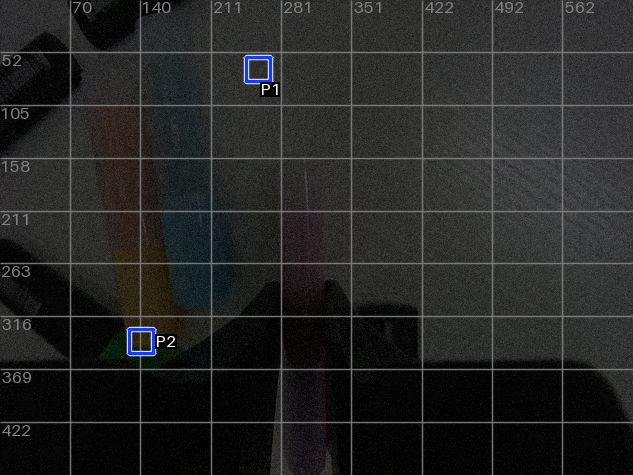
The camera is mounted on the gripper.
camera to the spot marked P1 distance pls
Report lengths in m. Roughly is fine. about 0.16 m
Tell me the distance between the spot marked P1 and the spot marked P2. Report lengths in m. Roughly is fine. about 0.12 m
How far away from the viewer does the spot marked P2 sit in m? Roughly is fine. about 0.16 m
